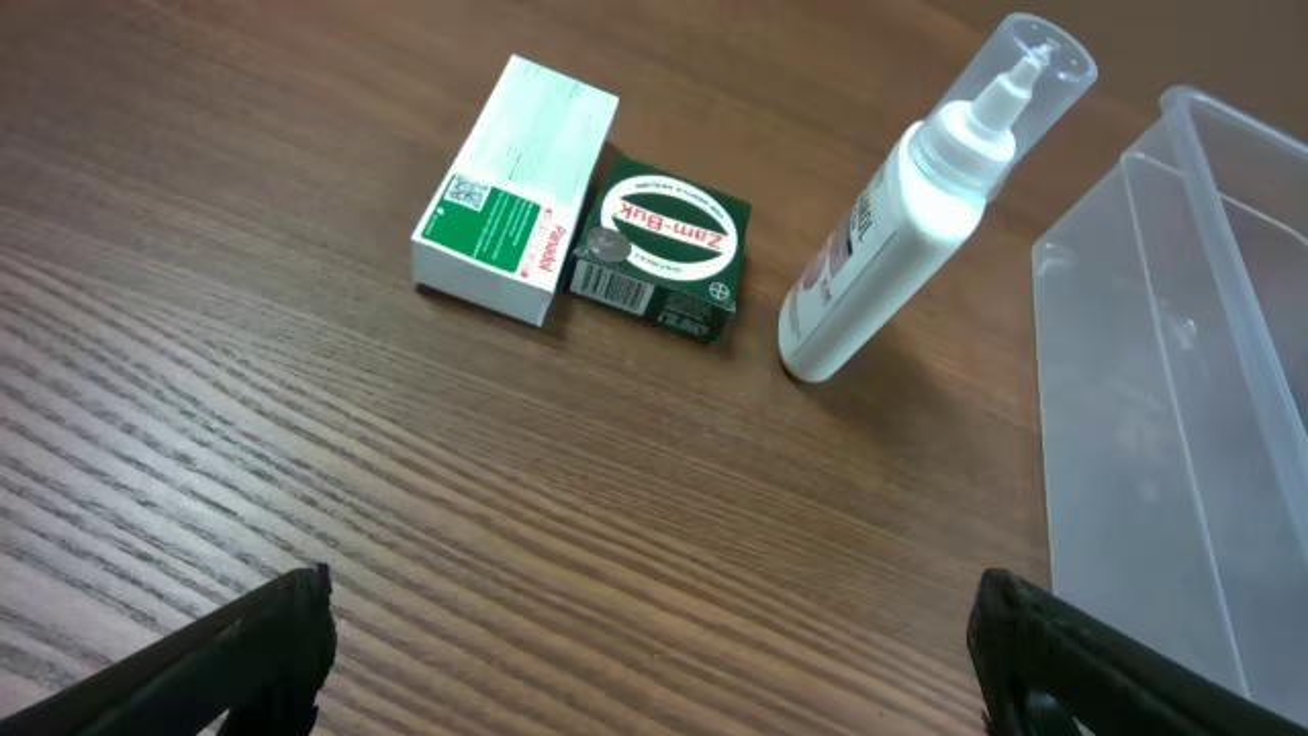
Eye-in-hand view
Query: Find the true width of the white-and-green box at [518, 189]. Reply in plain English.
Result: Approximately 5.1cm.
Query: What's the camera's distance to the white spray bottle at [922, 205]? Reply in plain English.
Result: Close to 20.0cm.
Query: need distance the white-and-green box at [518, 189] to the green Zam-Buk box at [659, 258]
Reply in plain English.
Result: 5.9cm
